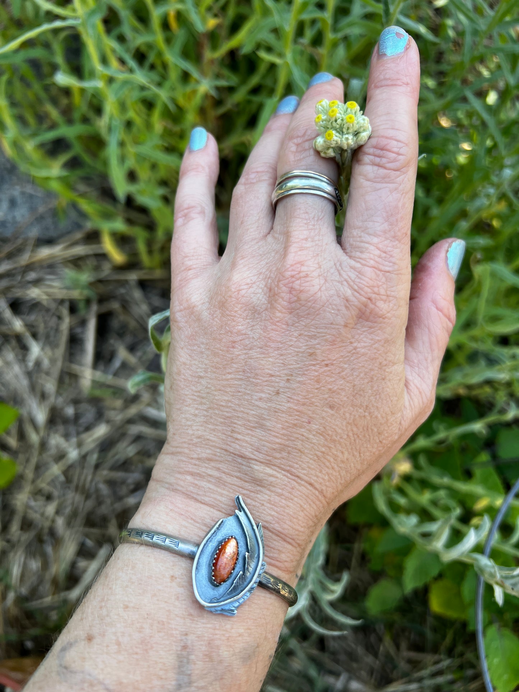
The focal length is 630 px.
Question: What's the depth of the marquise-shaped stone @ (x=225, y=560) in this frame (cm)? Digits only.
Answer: 19.6

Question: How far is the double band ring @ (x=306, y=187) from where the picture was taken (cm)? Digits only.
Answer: 21.0

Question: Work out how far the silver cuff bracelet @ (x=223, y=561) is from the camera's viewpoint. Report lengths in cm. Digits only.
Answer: 19.6

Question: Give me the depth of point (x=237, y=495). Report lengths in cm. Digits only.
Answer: 21.0

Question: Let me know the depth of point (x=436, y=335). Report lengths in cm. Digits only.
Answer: 22.3

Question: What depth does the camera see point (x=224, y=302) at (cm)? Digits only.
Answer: 22.2

